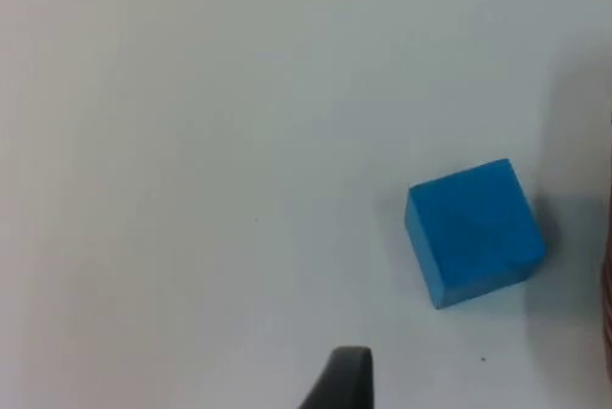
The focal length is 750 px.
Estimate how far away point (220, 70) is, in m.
0.41
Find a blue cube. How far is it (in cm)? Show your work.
Position in the image: (478, 244)
Opposite edges: (415, 251), (531, 212)
Apparent span = sqrt((531 - 415)^2 + (251 - 212)^2) = 122 px
True span ≈ 5.8 cm
Depth = focal length * true span / apparent span = 750 * 5.8 / 122 = 35.7 cm
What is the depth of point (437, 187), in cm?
33.5
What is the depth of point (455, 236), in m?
0.33
